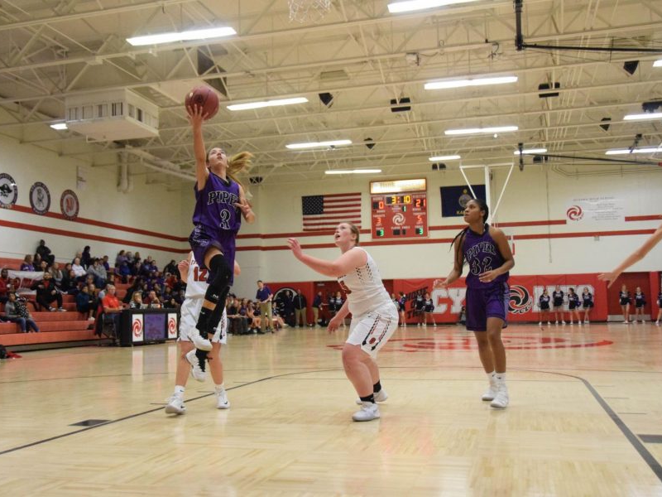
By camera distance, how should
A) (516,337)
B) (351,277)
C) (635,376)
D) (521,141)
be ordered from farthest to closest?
(521,141)
(516,337)
(635,376)
(351,277)

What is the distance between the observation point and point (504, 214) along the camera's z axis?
27609mm

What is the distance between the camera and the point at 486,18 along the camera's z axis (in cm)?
1498

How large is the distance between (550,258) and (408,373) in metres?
21.4

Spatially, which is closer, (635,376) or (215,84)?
(635,376)

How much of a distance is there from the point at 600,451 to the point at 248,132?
22122 millimetres

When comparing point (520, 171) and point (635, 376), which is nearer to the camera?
point (635, 376)

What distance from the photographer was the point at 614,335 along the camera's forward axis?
16322 millimetres

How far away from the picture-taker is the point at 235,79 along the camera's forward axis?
1886 centimetres

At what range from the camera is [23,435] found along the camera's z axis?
3.95m

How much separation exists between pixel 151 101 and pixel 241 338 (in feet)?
26.1

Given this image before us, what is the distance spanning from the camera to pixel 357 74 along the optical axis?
1855 cm

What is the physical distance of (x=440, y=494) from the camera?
257 centimetres

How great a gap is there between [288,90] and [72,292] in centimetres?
945

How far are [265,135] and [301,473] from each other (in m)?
19.8

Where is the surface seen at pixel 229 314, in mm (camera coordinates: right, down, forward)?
(-3868, 2508, 22803)

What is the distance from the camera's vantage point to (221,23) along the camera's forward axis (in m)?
15.2

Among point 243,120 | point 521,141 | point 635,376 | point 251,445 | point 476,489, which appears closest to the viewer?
point 476,489

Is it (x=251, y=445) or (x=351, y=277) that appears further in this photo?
(x=351, y=277)

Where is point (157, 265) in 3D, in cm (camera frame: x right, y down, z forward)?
(-811, 79, 2793)

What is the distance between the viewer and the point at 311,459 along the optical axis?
3.21 metres

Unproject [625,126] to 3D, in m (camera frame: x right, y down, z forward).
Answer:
(11.73, -4.87, 24.09)

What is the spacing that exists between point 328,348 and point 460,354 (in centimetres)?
332
